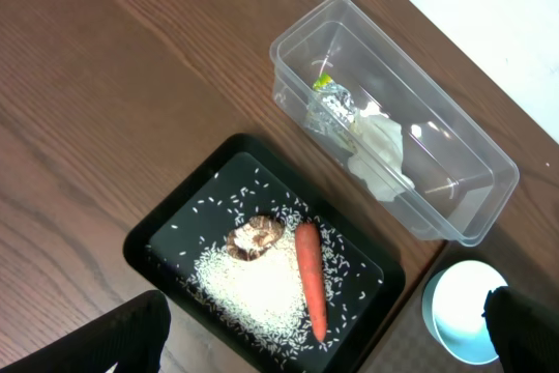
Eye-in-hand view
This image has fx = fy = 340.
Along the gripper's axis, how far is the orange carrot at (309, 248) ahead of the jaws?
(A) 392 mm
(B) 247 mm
(B) 247 mm
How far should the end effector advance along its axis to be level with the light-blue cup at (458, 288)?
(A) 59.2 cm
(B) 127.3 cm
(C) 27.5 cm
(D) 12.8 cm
(C) 27.5 cm
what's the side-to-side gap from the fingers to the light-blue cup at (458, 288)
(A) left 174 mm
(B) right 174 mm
(B) right 174 mm
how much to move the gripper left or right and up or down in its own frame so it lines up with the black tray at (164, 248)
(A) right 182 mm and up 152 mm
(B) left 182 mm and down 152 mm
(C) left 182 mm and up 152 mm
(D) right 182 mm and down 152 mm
(B) left 182 mm and down 152 mm
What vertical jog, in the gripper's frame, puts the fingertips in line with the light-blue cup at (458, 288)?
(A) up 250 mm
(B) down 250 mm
(B) down 250 mm
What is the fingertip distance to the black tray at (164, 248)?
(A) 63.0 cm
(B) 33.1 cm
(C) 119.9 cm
(B) 33.1 cm
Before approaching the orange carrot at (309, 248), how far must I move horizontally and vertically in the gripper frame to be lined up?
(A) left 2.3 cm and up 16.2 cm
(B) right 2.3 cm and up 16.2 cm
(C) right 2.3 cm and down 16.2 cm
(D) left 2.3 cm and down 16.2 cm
(D) left 2.3 cm and down 16.2 cm
